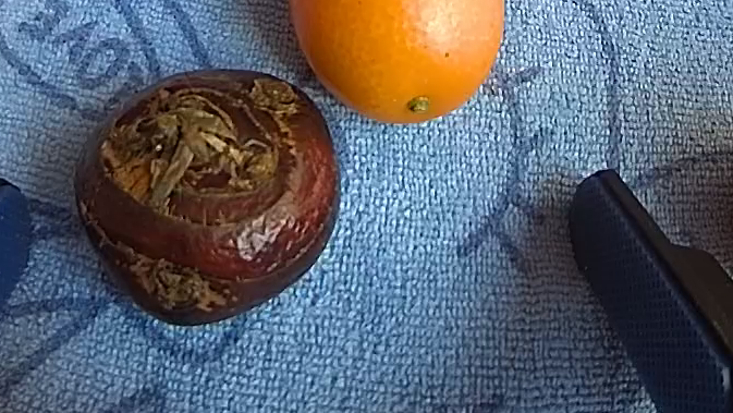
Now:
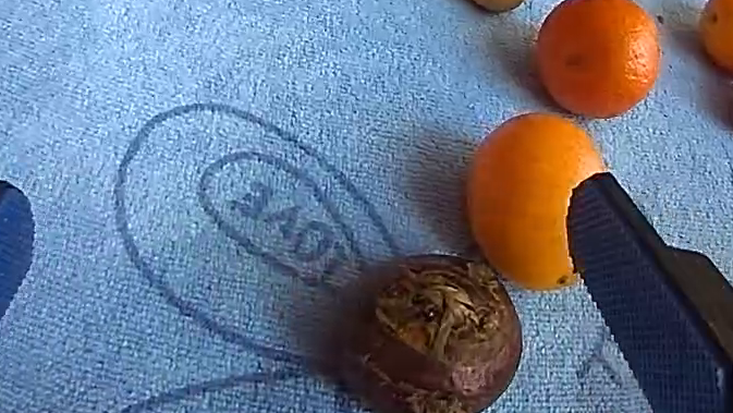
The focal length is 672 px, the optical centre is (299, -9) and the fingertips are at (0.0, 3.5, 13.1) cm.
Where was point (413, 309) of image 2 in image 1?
[139, 140]
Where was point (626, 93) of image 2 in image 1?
out of view
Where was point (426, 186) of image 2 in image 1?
out of view
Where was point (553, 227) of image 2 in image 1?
[373, 20]
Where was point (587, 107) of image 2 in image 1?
out of view
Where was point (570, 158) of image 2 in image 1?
out of view
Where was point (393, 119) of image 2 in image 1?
out of view
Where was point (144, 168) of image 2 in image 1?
out of view
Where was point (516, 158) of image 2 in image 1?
out of view
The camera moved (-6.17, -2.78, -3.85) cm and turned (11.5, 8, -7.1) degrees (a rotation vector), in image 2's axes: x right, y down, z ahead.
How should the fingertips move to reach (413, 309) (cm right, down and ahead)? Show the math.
In image 1: (139, 140)
Lens distortion: significant, but it mostly cancels in the depth
Corrected for the turn = (139, 140) rotated by (-11.5, -8, 7.1) degrees = (-8, 271)
Shift in x = -8 - 413 = -421 px
Pixels from centre = -8 - 299 = -307 px
Depth = (focal length · move right - pixels from centre · move ahead) / shift = (672 · (-6.17) - (-307) · (-3.85)) / (-421) = (-4146.24 - 1181.95) / (-421) = -5328.19 / (-421) = 12.7 cm
Right of the camera ≈ 2.4 cm
Down from the camera ≈ 6.6 cm
From the fingertips = (right, down, depth) - fingertips = (2.4, 6.6, 12.7) - (0.0, 3.5, 13.1) = (2.4, 3.1, -0.4) cm
Would the fingertips close on that exact spot? no
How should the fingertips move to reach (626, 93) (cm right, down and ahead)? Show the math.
In image 1: out of view, so can't triangulate
Depth by eye ≈ 17.9 cm
Right of the camera ≈ 9.6 cm
Down from the camera ≈ 3.0 cm
From the fingertips = (right, down, depth) - fingertips = (9.6, 3.0, 17.9) - (0.0, 3.5, 13.1) = (9.6, -0.5, 4.8) cm
Would the fingertips close on that exact spot? no
